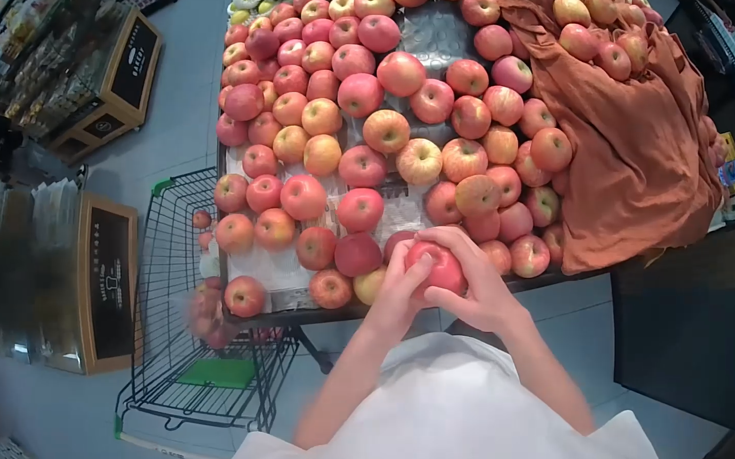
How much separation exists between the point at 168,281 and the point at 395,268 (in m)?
0.897

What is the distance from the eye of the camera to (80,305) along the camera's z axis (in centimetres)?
99.2

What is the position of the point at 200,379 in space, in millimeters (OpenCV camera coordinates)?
(-505, 457, 785)

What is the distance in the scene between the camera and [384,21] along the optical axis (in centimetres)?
48.4

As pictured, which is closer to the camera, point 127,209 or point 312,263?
point 312,263

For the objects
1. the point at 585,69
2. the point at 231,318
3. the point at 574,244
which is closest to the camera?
the point at 585,69

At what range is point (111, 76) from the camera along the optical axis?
1.277 m

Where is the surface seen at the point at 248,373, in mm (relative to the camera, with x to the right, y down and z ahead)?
(-356, 438, 836)

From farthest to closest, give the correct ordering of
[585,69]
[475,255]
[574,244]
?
[574,244], [585,69], [475,255]

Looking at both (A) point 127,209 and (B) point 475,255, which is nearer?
(B) point 475,255

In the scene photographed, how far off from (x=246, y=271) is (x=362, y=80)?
421 millimetres

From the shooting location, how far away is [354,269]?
0.513 meters

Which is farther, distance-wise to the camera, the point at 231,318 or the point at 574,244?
the point at 231,318

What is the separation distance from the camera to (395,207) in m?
0.581

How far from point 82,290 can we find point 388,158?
153.2cm

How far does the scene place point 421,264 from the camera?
34.5 cm

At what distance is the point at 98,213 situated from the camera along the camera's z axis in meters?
1.198

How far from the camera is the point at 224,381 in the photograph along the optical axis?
2.572 feet

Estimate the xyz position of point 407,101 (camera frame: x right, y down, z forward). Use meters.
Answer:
(0.077, -0.238, 0.552)

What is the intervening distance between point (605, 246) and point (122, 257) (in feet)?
6.530

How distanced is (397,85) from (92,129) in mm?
2104

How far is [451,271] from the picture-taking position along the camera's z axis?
0.357 m

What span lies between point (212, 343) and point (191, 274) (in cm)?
27.9
